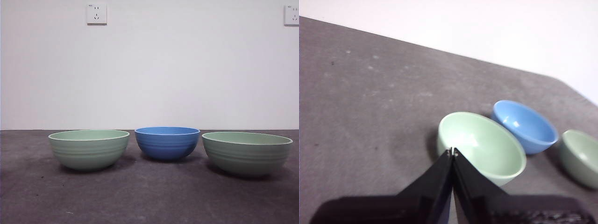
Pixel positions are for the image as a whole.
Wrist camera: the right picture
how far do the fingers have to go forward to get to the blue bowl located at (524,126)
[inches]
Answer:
The blue bowl located at (524,126): 13.1 in.
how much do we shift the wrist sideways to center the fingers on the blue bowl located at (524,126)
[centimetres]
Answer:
It's 16.7 cm to the right.
